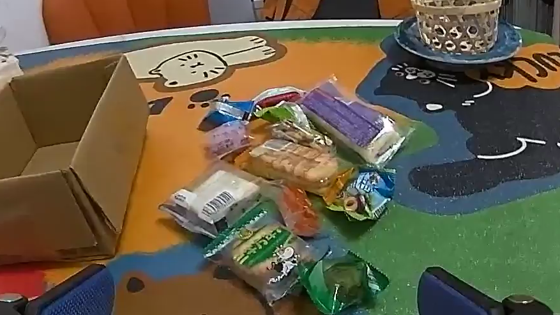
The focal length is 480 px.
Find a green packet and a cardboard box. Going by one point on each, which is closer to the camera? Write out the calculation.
Green packet: at (339, 282), depth ≈ 29.1 cm
Cardboard box: at (37, 181), depth ≈ 33.1 cm
Compare the depths: 29.1 < 33.1
Closer to the camera: green packet
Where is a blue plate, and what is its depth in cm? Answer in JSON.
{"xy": [509, 39], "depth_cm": 52.2}
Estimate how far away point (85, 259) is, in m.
0.39
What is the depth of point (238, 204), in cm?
38.9
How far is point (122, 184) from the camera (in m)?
0.41
